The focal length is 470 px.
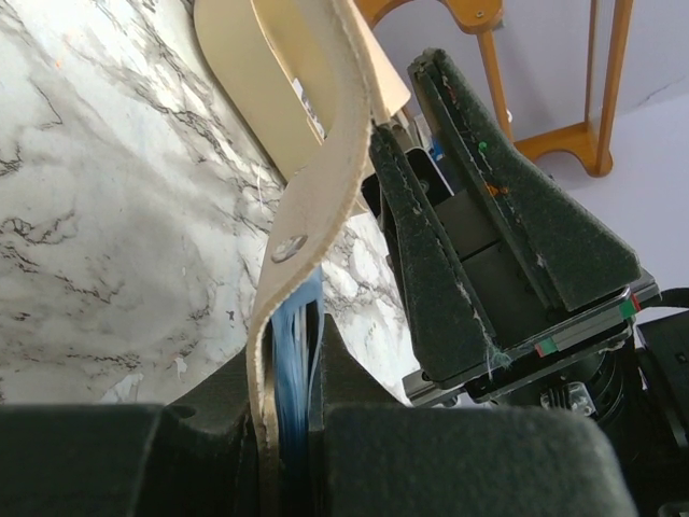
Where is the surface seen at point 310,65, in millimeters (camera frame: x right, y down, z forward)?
(-27, -151, 363)

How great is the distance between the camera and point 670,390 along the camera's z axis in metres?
0.18

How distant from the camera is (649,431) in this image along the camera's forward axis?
0.20 meters

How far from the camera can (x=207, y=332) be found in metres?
0.22

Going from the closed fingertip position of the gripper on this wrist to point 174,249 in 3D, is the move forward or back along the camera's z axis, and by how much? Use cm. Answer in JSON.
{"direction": "forward", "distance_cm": 6.4}

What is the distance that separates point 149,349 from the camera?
18.4cm

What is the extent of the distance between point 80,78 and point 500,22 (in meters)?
0.39

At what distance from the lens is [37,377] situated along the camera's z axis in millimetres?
140

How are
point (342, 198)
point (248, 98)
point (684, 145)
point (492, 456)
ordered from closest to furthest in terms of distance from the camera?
point (492, 456)
point (342, 198)
point (248, 98)
point (684, 145)

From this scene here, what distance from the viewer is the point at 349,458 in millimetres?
31

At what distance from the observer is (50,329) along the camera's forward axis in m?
0.15

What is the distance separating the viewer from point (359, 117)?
0.07 meters

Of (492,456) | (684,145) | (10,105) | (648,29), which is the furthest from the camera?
(684,145)

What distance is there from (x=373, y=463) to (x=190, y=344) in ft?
0.63

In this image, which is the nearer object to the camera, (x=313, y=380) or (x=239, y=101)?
(x=313, y=380)

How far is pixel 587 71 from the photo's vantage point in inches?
29.65

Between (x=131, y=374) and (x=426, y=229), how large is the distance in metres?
0.13

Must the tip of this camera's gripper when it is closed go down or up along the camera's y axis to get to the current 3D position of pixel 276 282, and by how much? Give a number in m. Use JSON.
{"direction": "up", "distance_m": 0.017}

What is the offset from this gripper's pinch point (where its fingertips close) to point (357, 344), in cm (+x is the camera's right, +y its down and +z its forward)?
(2.5, 5.2, 24.8)

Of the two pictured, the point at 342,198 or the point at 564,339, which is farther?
the point at 564,339

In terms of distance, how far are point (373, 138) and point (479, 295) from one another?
56mm

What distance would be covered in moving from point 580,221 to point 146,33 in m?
0.22

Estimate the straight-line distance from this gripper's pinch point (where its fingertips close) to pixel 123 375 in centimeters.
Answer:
7.6

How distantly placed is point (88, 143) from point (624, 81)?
2.930ft

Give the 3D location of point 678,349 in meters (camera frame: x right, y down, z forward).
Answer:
(0.129, 0.035, 0.185)

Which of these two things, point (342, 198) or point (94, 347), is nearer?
point (342, 198)

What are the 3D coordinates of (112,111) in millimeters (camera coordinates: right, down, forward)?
(-100, -63, 195)
